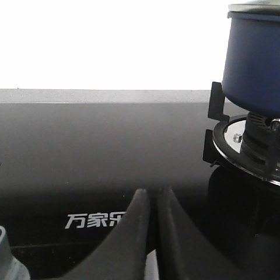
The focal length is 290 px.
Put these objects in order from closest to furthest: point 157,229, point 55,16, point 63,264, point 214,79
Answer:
point 157,229
point 63,264
point 55,16
point 214,79

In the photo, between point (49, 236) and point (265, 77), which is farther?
point (265, 77)

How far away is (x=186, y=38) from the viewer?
1.709 ft

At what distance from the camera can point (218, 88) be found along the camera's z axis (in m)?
0.354

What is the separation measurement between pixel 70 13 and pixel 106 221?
391 mm

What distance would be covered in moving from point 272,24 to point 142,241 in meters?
0.219

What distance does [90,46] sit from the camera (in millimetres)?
512

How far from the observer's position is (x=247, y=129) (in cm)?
31.3

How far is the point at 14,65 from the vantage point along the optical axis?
0.516 meters

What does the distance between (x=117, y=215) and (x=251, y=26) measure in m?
0.196

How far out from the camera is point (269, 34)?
231 mm

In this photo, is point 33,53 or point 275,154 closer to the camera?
point 275,154

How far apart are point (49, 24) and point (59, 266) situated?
1.386ft

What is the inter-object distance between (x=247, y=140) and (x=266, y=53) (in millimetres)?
104

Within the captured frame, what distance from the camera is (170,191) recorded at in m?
0.106

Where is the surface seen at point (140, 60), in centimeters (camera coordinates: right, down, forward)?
(0.2, -14.8, 53.0)

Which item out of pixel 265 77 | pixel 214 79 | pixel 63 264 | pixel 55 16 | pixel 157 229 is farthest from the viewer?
pixel 214 79

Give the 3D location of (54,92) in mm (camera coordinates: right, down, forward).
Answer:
(-151, -86, 519)

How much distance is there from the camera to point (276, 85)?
0.238 m

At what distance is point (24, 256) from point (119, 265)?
0.519ft

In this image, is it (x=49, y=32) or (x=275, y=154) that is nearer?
(x=275, y=154)

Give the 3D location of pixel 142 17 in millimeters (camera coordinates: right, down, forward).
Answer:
(5, -215, 499)

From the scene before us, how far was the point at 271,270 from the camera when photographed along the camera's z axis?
0.611 feet
